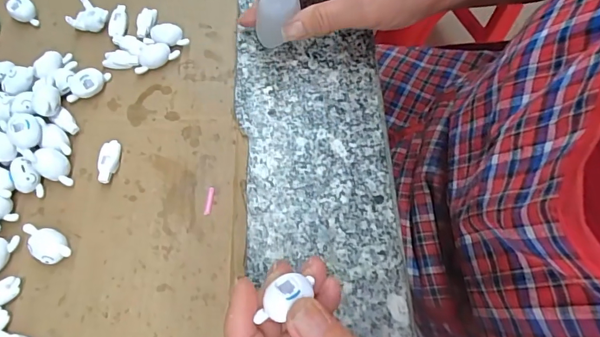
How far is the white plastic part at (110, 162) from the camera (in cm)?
27.5
